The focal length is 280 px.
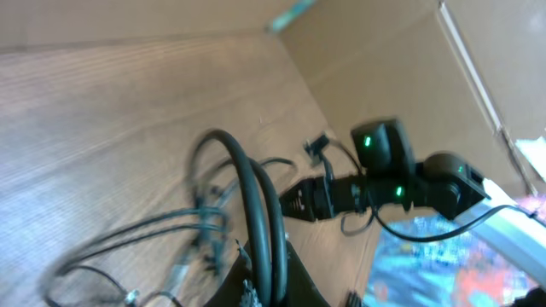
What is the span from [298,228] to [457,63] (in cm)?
62.4

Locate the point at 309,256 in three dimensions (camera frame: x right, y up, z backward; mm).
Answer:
(83, -241, -653)

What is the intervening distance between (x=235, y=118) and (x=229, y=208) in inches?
8.36

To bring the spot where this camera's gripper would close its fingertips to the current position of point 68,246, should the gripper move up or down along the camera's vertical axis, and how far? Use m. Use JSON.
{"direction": "down", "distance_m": 0.077}

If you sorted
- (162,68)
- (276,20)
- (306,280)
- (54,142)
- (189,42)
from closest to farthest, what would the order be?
(306,280), (54,142), (162,68), (189,42), (276,20)

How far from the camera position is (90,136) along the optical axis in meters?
0.39

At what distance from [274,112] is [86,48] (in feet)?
1.47

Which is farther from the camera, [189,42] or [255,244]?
[189,42]

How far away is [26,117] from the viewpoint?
1.140 feet

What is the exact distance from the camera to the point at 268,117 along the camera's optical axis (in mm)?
737

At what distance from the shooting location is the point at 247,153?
2.050 feet

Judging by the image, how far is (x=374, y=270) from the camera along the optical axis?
1.22 metres

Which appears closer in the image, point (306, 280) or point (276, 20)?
point (306, 280)

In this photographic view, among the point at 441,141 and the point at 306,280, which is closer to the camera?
the point at 306,280

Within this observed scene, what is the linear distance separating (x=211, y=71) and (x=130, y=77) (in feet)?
0.65

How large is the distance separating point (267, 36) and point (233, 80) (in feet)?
1.01

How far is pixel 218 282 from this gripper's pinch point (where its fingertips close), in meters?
0.42

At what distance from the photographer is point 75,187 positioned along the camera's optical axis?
359 mm

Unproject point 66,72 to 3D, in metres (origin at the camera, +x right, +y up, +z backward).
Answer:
(-0.304, 0.120, -0.401)

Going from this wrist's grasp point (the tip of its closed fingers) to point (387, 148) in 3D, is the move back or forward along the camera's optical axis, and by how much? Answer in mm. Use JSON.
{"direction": "forward", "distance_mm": 283}

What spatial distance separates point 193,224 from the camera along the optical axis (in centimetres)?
46.1

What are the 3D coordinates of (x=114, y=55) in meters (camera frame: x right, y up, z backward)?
(-0.272, 0.170, -0.470)

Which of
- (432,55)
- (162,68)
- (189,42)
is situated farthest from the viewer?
(432,55)

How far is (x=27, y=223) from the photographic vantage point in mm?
312

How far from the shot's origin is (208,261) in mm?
458

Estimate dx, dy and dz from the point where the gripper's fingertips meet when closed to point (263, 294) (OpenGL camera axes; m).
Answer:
(-0.002, 0.000, 0.028)

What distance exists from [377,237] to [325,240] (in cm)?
33.3
